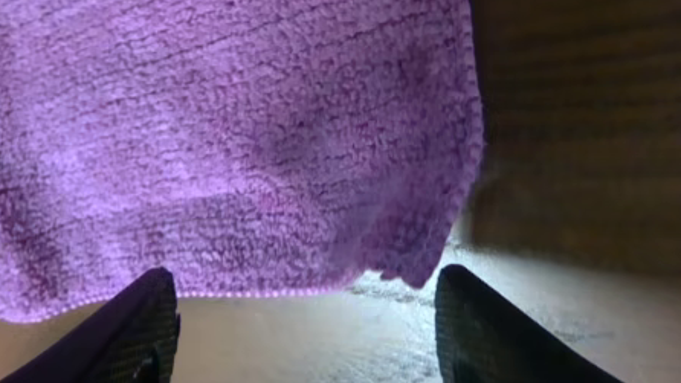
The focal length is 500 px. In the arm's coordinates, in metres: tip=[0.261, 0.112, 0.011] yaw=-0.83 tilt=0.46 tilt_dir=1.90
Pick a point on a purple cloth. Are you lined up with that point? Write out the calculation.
Purple cloth: pixel (145, 78)
Where the gripper would land: (329, 266)
Error right in the image ≈ -0.053 m
Error up in the image ≈ 0.037 m
Image right, in the arm's axes = (cos(yaw), sin(yaw)) = (cos(-0.83), sin(-0.83)) = (0.675, -0.738)
Image up, in the arm's axes = (-sin(yaw), cos(yaw)) = (0.738, 0.675)
Move = error right * image right + error up * image up = -0.053 * (0.675, -0.738) + 0.037 * (0.738, 0.675) = (-0.008, 0.064) m
Goal = tip + move = (0.261, 0.112) + (-0.008, 0.064) = (0.253, 0.176) m
Length of the move = sqrt((-0.008)^2 + 0.064^2) = 0.064 m
Lined up (within 0.02 m)? 0.064 >= 0.02, so no
